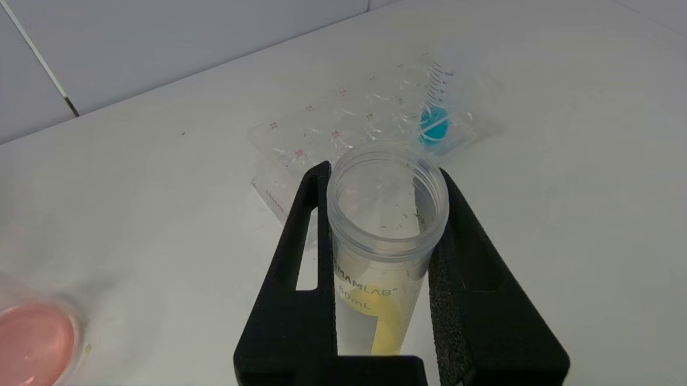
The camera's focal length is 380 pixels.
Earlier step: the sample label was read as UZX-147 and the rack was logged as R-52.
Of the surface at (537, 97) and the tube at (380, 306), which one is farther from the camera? the surface at (537, 97)
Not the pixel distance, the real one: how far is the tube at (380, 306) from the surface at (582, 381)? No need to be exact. 28 cm
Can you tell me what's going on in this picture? A black gripper is around an open clear plastic tube above a white table, with clear plastic packaging, a tube with blue contents and a container with pink contents nearby.
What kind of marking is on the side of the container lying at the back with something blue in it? It has a printed scale of short graduation lines.
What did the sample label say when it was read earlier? The sample label was read as UZX-147.
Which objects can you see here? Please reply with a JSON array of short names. ["black gripper", "clear plastic tube", "clear plastic tray or packaging", "tube with blue contents", "container with pink contents", "white table", "pale wall"]
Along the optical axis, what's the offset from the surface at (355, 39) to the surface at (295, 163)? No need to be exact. -14 cm
